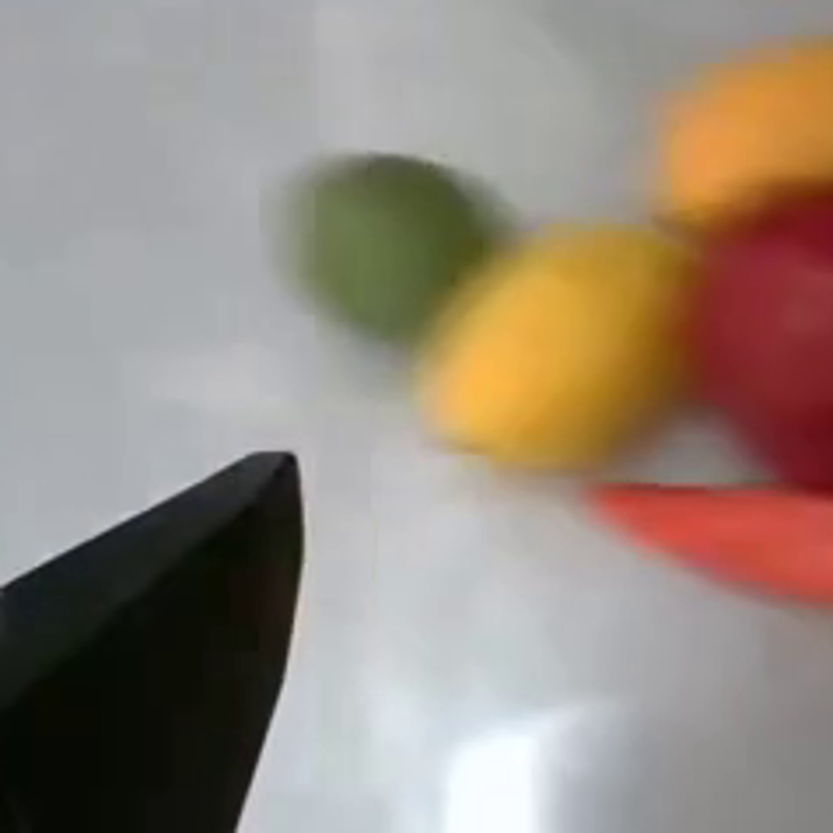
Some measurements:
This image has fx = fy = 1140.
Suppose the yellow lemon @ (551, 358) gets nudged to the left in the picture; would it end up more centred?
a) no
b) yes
b
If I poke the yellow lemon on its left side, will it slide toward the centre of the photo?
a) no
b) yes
a
